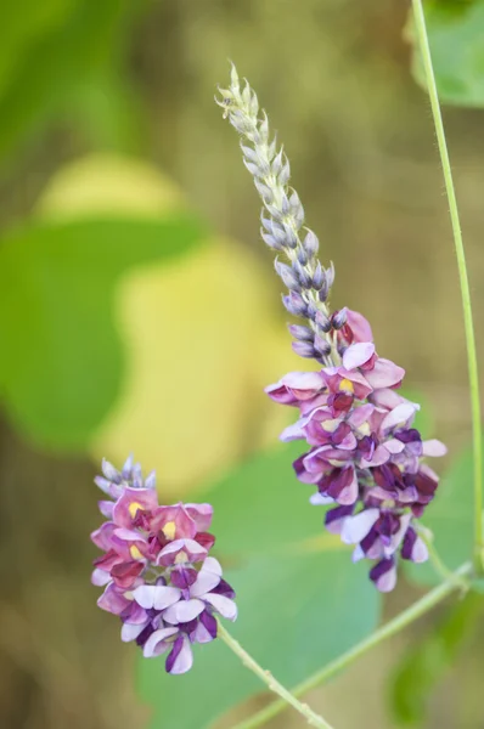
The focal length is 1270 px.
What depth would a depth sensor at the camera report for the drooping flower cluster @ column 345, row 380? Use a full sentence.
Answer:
Seen from the camera, the drooping flower cluster @ column 345, row 380 lies at a depth of 31.5 cm.
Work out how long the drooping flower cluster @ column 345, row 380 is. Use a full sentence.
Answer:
From one end to the other, the drooping flower cluster @ column 345, row 380 is roughly 13.6 cm.
